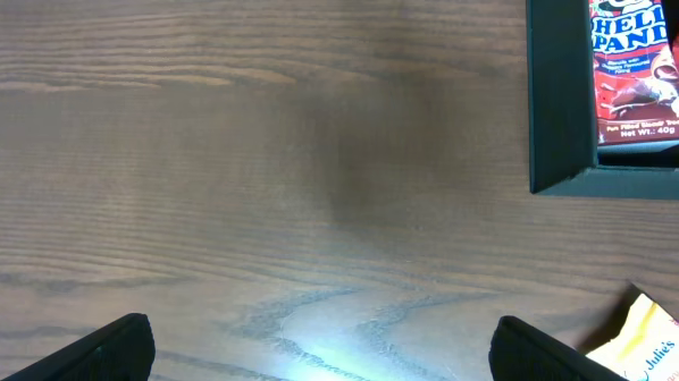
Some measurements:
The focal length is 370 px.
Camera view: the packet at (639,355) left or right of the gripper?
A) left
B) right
B)

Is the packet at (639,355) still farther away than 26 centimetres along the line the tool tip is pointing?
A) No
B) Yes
A)

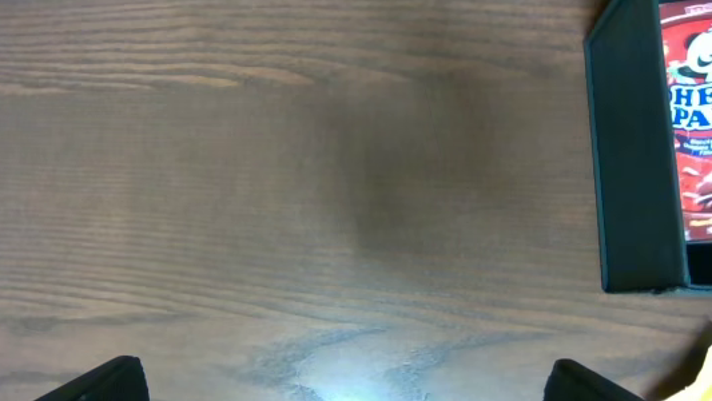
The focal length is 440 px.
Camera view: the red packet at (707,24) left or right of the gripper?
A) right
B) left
A)

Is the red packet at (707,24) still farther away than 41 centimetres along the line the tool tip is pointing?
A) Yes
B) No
B)

